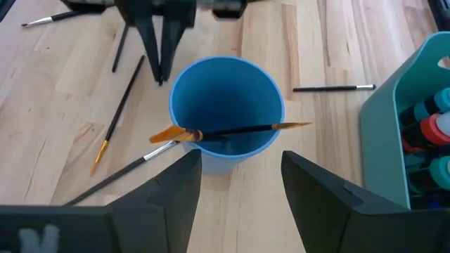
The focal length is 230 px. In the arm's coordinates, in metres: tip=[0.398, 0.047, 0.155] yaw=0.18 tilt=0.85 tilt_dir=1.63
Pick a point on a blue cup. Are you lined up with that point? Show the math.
Blue cup: pixel (226, 112)
Spot straight below the gripper: (212, 212)
Gap right in the image ≈ 0.006 m
Gap up in the image ≈ 0.091 m
Image right, in the arm's axes = (cos(yaw), sin(yaw)) = (cos(0.18), sin(0.18)) = (0.984, 0.179)
Image up, in the arm's axes = (-sin(yaw), cos(yaw)) = (-0.179, 0.984)
Move = gap right × image right + gap up × image up = 0.006 × (0.984, 0.179) + 0.091 × (-0.179, 0.984) = (-0.010, 0.091) m
Goal = tip + move = (0.398, 0.047) + (-0.010, 0.091) = (0.388, 0.138) m
Distance to move = √((-0.010)² + 0.091²) = 0.092 m
Lined up (within 0.02 m)? 0.092 ≥ 0.02, so no
